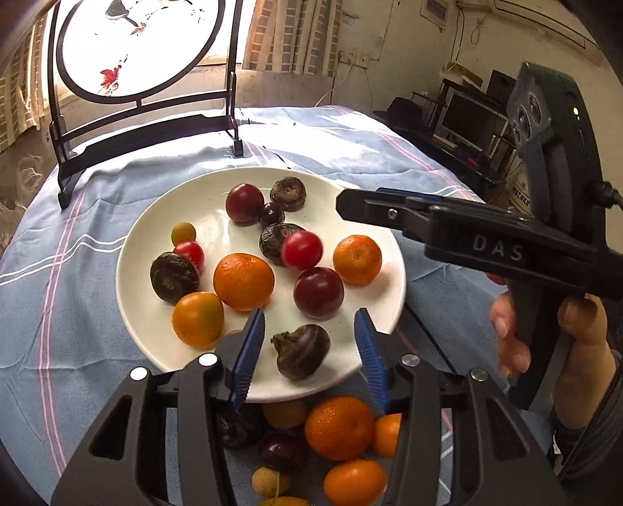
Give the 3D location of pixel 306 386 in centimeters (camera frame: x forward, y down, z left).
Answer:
(12.4, 7.6, 0.1)

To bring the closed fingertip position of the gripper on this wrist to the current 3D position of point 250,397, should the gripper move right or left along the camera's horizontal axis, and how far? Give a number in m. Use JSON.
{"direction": "left", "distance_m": 0.032}

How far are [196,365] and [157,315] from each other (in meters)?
0.119

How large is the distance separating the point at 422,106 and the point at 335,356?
5.223 feet

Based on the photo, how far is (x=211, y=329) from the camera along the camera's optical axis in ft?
0.473

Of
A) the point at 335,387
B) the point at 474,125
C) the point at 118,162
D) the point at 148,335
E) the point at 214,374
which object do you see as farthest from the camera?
the point at 474,125

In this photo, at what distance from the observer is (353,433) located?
107 millimetres

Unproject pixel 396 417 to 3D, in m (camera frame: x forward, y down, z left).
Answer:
(0.119, 0.102, -0.055)

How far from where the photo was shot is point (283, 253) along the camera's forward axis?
0.181 metres

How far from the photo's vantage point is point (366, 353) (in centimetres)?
9.4

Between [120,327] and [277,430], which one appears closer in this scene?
[277,430]

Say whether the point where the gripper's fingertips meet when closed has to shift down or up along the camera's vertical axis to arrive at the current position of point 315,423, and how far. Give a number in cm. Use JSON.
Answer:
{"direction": "down", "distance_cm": 6.0}

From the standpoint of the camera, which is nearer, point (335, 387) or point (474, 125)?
point (335, 387)

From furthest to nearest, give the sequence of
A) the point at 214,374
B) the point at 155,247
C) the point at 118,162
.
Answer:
1. the point at 118,162
2. the point at 155,247
3. the point at 214,374

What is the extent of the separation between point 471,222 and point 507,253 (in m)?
0.018

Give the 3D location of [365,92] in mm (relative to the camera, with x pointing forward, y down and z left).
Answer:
(1120, -944, -323)

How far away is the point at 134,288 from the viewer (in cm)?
15.5

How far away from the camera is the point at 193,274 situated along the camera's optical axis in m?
0.164

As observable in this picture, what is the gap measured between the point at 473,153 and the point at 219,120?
1239mm

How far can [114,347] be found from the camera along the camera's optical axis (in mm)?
133

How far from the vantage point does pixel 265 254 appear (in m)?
0.209

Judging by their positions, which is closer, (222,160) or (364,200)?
(364,200)

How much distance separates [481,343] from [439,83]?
69.09 inches

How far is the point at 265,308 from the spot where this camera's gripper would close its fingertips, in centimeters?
6.6

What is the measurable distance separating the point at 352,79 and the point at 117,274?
4.560 feet

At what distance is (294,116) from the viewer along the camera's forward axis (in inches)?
22.62

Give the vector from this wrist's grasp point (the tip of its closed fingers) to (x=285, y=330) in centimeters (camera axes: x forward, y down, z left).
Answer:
(4.6, 2.2, 1.7)
